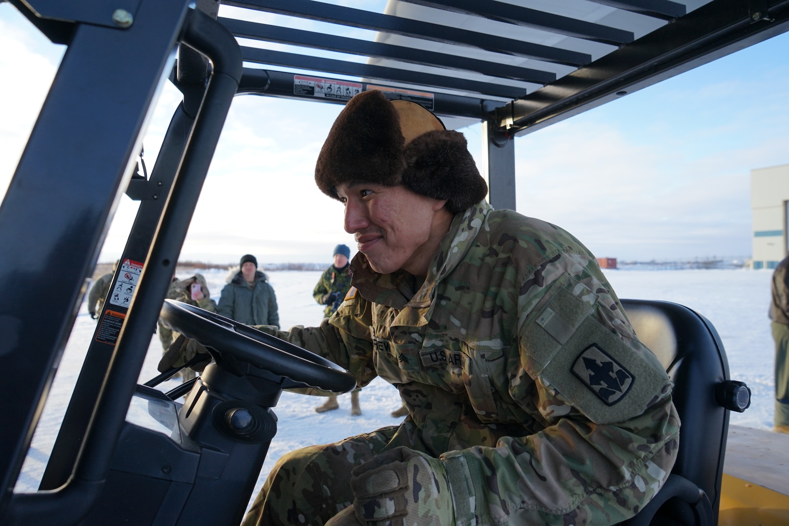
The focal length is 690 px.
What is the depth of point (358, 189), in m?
1.397
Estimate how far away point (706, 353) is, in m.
1.308
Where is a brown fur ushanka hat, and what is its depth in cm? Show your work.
Position in the image: (398, 152)
Opposite edges: (329, 133), (487, 185)
Size in pixels = √((487 - 329)² + (185 - 133)²) = 166 px
True size ≈ 33.8 cm
Depth = focal length × true size / size in pixels = 690 × 33.8 / 166 = 140.5 cm
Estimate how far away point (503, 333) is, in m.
1.248
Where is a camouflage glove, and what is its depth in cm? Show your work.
Position in the image: (183, 354)
Opposite edges: (158, 361), (206, 350)
Size in pixels = √((206 - 158)² + (361 - 350)²) = 49 px
True size ≈ 10.1 cm
Depth = focal length × true size / size in pixels = 690 × 10.1 / 49 = 142.2 cm
